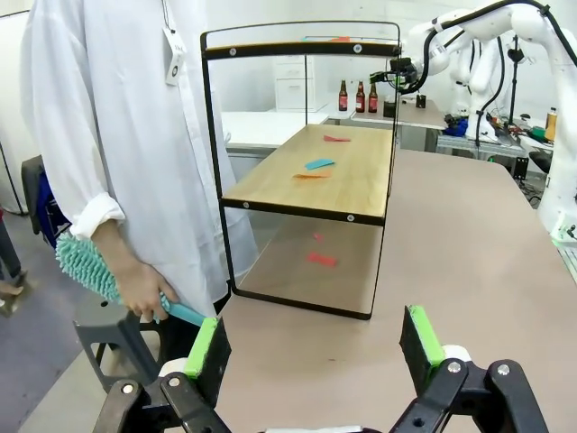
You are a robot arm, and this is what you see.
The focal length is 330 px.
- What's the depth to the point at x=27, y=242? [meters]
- The depth is 2.111 m.
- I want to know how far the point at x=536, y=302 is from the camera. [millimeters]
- The camera is 419 mm from the point at x=536, y=302.
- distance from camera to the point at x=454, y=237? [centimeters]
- Somewhere near 59.5 cm.
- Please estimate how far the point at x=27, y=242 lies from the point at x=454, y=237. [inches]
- About 117.5 in apart.
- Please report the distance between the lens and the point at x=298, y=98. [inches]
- Roughly 77.4 in from the viewpoint.
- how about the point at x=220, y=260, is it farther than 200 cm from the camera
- No
